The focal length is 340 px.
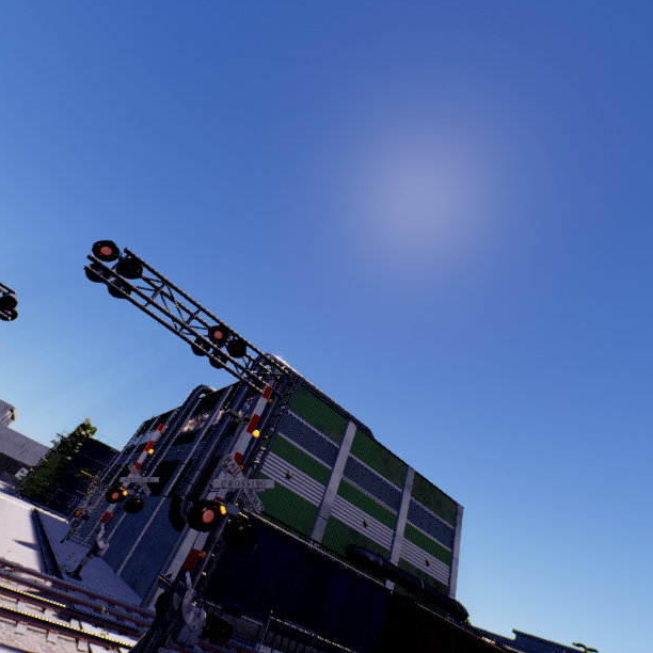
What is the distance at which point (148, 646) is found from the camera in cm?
861

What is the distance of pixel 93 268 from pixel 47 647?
1017 centimetres

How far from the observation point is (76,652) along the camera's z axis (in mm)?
8742

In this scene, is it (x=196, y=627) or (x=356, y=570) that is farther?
(x=356, y=570)

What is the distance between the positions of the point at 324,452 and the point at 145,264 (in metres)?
20.2

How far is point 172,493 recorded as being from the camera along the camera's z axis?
25198 mm

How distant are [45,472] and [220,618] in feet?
208

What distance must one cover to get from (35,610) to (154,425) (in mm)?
41136

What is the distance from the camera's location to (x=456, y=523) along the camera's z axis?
33160 millimetres

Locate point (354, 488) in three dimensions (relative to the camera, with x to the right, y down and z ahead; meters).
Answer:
(2.26, 12.90, 27.12)

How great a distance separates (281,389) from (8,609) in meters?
8.89

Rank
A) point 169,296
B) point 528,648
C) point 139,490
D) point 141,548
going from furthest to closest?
point 528,648 > point 139,490 > point 141,548 > point 169,296

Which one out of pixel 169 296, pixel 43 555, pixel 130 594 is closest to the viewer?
pixel 169 296

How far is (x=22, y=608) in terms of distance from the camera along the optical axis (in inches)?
386

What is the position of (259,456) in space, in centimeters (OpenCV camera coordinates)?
(-445, 877, 2301)

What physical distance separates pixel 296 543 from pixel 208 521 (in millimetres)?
10238

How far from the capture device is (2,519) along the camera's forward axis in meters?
26.3

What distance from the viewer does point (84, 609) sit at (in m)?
12.1

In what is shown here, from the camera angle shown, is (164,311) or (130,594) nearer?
(164,311)

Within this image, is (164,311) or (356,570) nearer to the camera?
(164,311)

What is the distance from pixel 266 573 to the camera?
52.8 ft

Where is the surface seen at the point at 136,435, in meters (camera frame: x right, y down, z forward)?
(-29.24, 17.01, 53.04)

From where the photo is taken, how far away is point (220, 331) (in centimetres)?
1186
